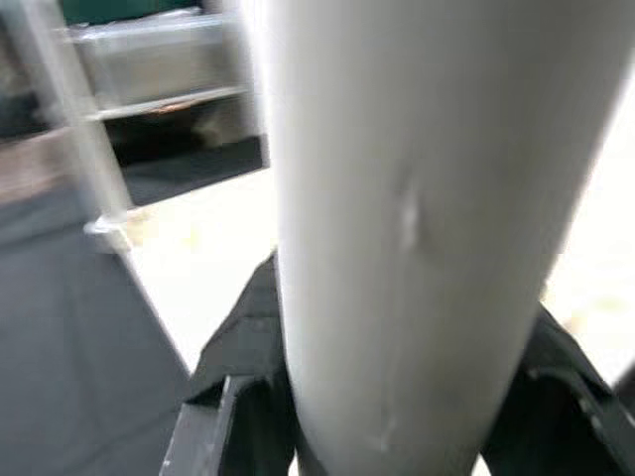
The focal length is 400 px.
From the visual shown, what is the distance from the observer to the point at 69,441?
11.92 inches

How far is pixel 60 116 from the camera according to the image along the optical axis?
1.361 ft

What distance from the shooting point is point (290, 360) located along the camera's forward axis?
0.192 feet

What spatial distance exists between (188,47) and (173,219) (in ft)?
1.440

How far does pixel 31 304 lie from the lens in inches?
17.00

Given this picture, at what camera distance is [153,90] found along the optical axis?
0.771 metres

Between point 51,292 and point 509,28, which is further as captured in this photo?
point 51,292

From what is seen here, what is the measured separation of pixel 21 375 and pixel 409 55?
437mm

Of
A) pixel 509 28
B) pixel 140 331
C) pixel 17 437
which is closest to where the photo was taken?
pixel 509 28

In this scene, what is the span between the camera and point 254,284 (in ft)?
0.249

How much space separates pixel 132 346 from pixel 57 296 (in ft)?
0.447

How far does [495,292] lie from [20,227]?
0.681m

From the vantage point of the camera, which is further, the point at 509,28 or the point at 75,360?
the point at 75,360

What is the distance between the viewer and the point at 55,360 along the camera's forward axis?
367 mm

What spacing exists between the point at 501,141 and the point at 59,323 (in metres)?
0.470

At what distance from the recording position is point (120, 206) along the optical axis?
491 millimetres

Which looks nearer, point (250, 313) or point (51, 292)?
point (250, 313)

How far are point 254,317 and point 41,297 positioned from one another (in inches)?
18.76

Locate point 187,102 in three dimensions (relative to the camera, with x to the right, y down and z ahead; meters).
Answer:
(-0.257, -0.263, 0.798)

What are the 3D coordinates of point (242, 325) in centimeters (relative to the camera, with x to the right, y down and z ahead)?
(-1.2, 1.5, 6.7)

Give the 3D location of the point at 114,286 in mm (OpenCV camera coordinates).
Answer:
(-229, 58, 455)

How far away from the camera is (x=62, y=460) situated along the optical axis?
291mm

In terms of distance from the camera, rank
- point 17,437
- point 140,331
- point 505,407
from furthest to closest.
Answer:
point 140,331 → point 17,437 → point 505,407
